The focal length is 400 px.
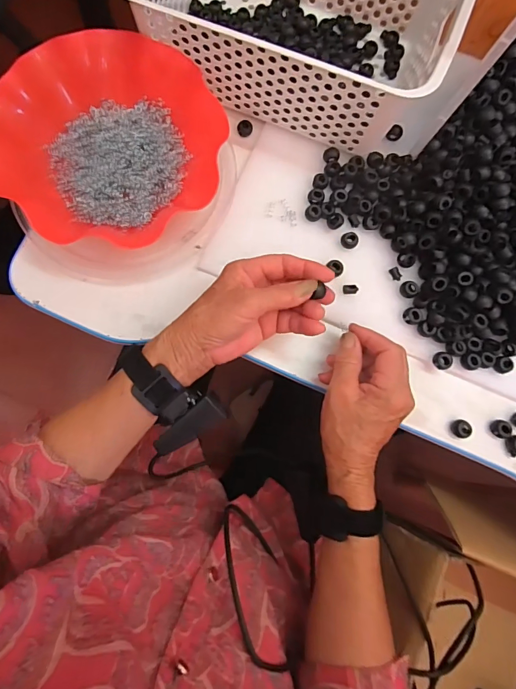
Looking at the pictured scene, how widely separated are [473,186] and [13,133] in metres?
0.465

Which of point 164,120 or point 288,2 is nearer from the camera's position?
point 164,120

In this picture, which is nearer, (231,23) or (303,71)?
(303,71)

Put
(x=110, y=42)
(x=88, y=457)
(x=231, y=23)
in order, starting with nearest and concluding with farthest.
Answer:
1. (x=88, y=457)
2. (x=110, y=42)
3. (x=231, y=23)

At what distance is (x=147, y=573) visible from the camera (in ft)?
1.069

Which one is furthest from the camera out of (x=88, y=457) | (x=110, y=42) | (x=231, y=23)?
(x=231, y=23)

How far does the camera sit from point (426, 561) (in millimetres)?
461

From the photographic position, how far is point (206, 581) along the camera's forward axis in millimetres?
359

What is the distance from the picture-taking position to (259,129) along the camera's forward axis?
0.438 metres

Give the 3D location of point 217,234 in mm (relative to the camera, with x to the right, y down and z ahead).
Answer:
(-46, -119, 413)

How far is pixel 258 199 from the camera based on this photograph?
0.422 meters

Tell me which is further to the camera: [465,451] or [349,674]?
[465,451]

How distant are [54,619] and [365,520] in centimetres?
24.3

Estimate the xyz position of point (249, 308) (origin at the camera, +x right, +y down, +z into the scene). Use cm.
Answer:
(-0.9, -3.2, 33.0)

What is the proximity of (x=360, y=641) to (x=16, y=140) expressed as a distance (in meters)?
0.537

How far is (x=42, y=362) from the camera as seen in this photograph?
119.5 centimetres

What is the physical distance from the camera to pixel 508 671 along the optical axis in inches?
24.04

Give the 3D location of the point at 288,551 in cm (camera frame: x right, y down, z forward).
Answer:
(3.0, 23.1, 47.8)

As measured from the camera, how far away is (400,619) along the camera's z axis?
454 millimetres

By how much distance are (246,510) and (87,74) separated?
0.503 meters

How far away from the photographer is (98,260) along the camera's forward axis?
39.7 centimetres

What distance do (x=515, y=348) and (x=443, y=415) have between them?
0.319 feet

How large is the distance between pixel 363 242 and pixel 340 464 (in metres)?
0.226
